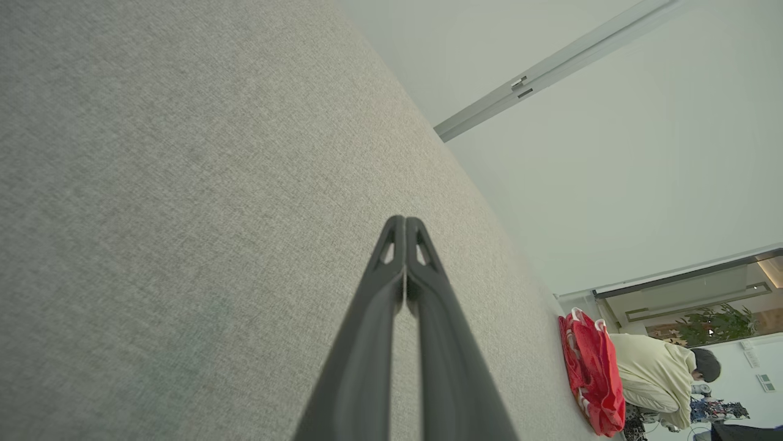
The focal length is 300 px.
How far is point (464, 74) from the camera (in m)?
0.644
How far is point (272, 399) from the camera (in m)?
0.149
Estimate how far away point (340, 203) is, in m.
0.222
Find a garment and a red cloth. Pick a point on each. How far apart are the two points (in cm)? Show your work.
Garment: pixel (656, 363), depth ≈ 188.7 cm
Red cloth: pixel (588, 348), depth ≈ 50.5 cm
Difference in the image plane ≈ 161.4 cm
Depth difference = 188.7 − 50.5 = 138.2 cm
Total distance = √(difference in the image plane² + depth difference²) = √(161.4² + 138.2²) = 212.5 cm
